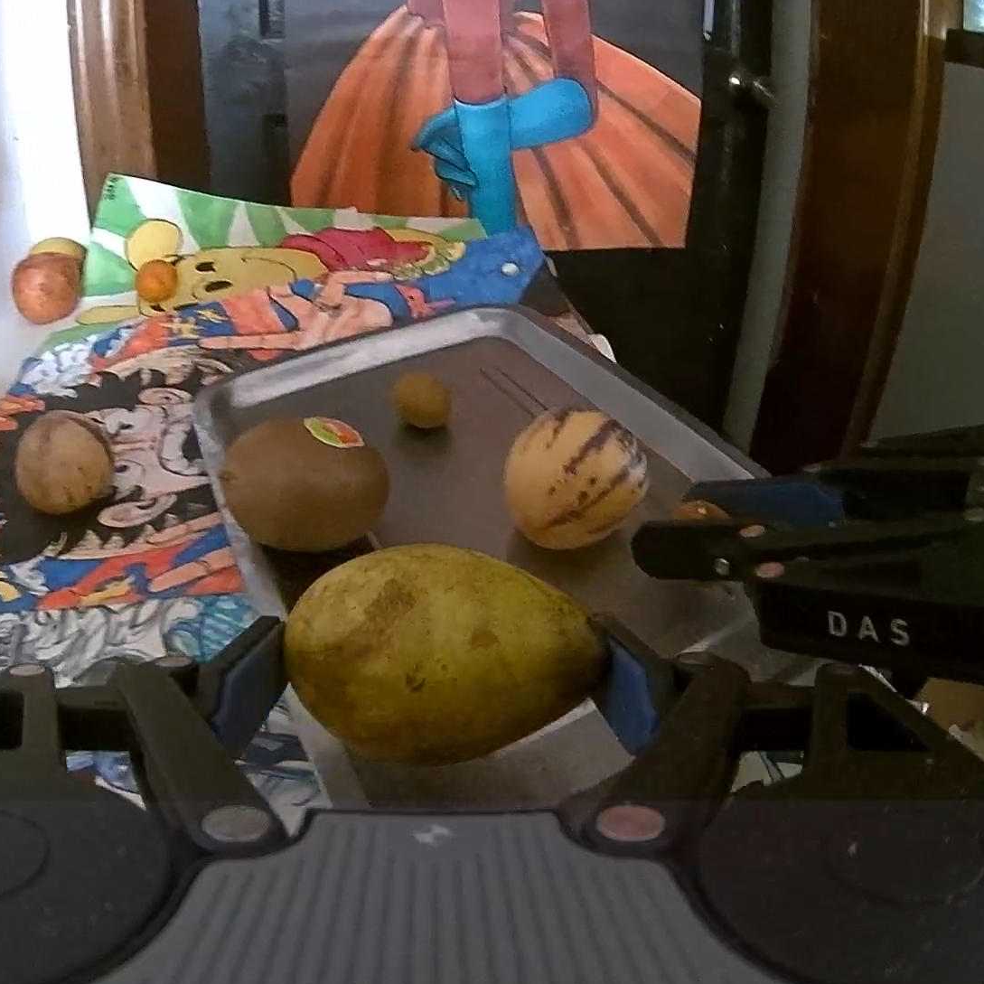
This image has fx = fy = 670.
Input: Width across the small round brown fruit located at (420,399), please. Tell me briefly.
Output: Maybe 2.8 centimetres.
Input: depth check: the small round brown fruit located at (420,399) vs the sticker located at (330,432), which is farther
Answer in a sentence.
Output: The more distant is the small round brown fruit.
